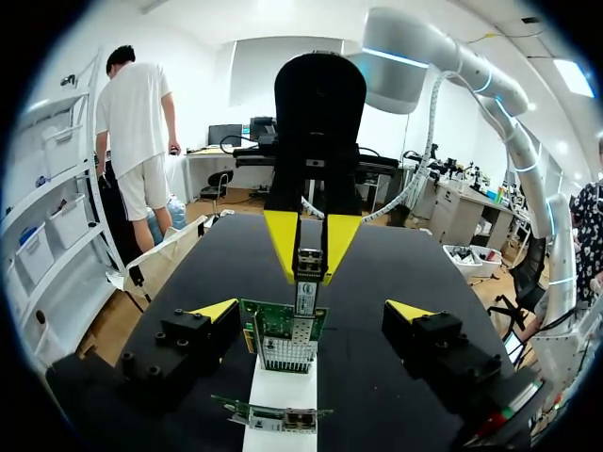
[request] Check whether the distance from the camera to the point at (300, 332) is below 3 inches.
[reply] no
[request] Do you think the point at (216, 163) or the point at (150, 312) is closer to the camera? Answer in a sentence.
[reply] The nearer one is the point at (150, 312).
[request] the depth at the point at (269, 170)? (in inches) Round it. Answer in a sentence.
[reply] It's about 112 inches away.
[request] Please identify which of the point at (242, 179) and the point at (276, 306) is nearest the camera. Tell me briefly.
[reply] The point at (276, 306), I think.
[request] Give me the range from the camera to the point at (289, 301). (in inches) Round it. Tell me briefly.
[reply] 13 inches, roughly.
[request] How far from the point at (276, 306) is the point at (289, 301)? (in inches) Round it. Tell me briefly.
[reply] roughly 8 inches
